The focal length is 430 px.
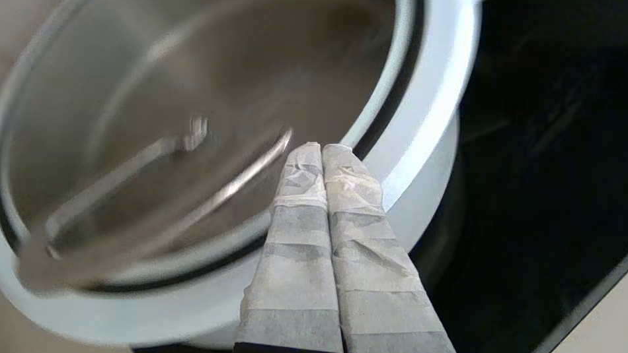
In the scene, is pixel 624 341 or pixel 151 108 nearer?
pixel 624 341

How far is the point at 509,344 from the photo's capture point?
0.25 meters

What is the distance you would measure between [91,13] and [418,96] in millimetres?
304

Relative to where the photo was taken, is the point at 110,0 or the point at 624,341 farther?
the point at 110,0

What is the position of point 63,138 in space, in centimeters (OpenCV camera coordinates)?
(-21.4, -3.2, 35.1)

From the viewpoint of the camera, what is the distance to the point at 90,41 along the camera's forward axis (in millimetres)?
362

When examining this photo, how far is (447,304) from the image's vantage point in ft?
0.86

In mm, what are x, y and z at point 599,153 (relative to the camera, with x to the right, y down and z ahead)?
(177, -14, 278)

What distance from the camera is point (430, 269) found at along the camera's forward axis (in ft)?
0.91

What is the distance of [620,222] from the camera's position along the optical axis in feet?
0.85

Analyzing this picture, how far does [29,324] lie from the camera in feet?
1.18

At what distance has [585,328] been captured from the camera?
0.24 meters

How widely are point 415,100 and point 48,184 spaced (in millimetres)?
284

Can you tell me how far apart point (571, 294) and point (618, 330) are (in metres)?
0.03

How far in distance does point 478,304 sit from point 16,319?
387 millimetres

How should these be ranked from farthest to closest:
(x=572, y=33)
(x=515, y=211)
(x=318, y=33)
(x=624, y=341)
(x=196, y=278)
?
(x=318, y=33) → (x=572, y=33) → (x=515, y=211) → (x=624, y=341) → (x=196, y=278)

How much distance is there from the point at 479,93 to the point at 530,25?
6.9cm

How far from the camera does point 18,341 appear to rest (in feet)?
1.17

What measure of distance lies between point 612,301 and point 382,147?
16.7 centimetres

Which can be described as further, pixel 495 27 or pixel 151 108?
pixel 151 108

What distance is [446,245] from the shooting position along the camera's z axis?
27.9cm

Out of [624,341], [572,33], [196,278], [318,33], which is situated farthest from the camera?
[318,33]

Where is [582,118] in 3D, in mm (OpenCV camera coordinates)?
(174, -38, 291)
